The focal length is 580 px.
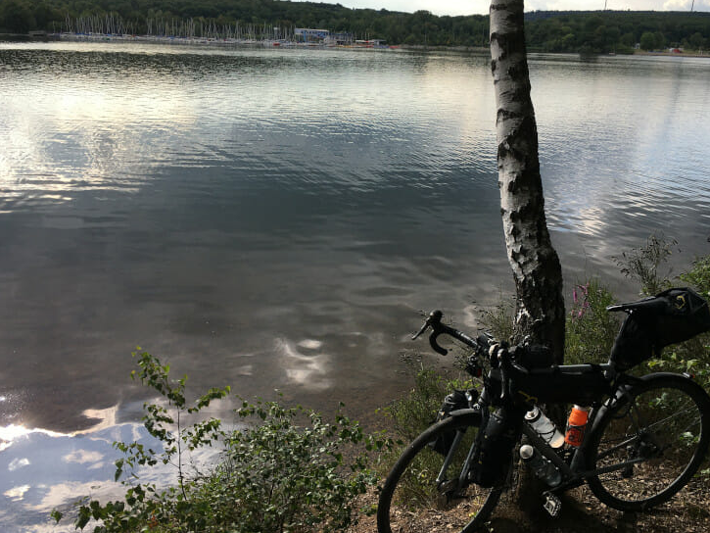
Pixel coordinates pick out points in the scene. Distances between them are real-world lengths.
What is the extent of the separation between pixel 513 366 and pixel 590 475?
1.18 metres

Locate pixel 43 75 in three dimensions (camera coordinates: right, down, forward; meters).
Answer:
(-29.74, -18.20, 56.59)

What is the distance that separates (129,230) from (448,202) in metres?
10.0

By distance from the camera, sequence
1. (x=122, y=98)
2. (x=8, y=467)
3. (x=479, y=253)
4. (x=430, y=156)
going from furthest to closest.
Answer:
(x=122, y=98)
(x=430, y=156)
(x=479, y=253)
(x=8, y=467)

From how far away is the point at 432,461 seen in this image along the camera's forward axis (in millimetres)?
4338

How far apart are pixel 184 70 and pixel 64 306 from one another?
66464 mm

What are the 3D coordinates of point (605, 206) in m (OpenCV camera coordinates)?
(8.13, -1.95, 18.79)

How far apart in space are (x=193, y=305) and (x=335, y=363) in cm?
371

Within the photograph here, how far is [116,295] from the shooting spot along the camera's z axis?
39.3ft

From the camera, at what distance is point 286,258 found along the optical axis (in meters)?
14.4

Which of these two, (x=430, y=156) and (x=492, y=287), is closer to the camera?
(x=492, y=287)

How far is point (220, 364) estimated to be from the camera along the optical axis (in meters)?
9.28

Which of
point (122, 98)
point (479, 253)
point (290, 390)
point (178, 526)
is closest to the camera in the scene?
point (178, 526)

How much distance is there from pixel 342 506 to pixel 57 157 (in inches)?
962

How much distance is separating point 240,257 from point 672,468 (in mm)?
11268

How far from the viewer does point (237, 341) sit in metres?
10.1

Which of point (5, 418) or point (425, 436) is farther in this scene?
point (5, 418)

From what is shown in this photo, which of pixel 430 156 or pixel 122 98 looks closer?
pixel 430 156

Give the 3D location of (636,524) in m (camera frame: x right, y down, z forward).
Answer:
(1.94, 1.78, 3.97)

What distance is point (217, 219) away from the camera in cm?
1744

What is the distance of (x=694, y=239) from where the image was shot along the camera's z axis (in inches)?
620

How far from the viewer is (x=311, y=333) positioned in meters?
10.5

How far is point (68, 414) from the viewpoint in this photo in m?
7.92
